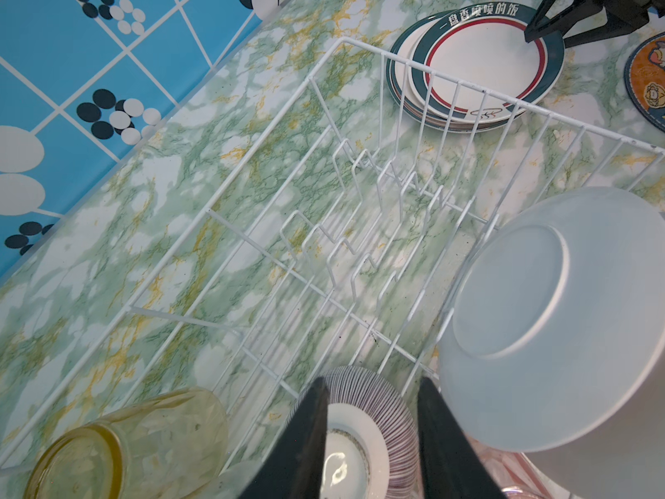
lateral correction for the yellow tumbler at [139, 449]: 14.9 centimetres left
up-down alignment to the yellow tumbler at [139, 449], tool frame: 11.2 centimetres down
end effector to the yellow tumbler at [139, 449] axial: 4.3 centimetres
